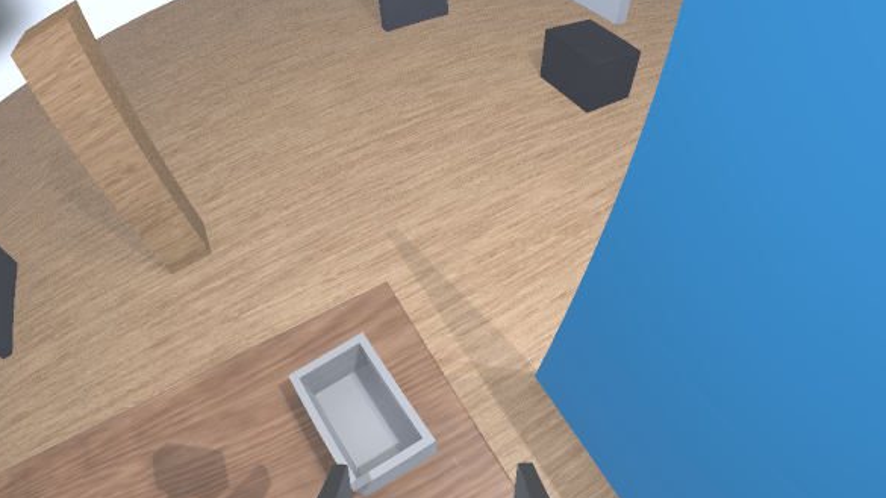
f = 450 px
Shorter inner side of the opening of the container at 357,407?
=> About 5 centimeters.
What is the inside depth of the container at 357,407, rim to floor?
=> About 4 centimeters.
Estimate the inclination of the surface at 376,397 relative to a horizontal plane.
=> About 0°.
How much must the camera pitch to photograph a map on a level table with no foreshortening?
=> About 35°.
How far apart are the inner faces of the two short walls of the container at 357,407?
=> About 9 centimeters.
